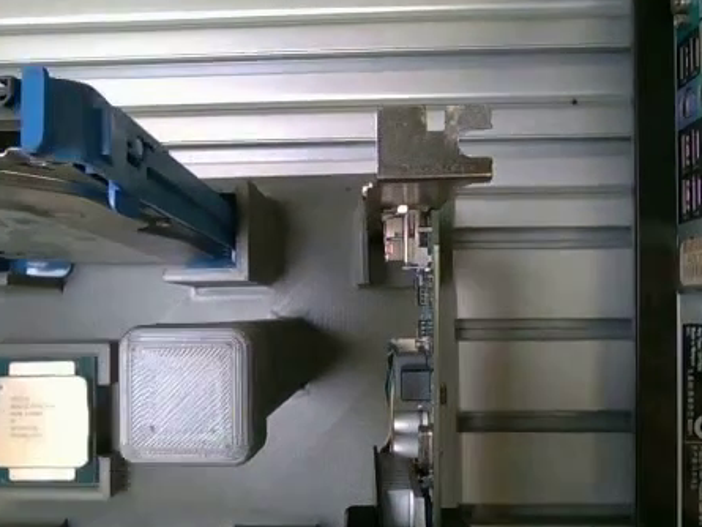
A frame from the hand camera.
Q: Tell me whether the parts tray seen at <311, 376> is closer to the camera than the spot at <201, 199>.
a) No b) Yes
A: a
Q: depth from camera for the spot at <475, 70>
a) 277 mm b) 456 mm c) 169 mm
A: a
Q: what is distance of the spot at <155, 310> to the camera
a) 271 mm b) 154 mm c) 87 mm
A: a
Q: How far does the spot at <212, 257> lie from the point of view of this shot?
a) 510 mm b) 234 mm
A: b
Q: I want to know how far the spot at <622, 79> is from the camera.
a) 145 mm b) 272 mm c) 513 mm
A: b
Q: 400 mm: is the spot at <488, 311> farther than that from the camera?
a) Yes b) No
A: b
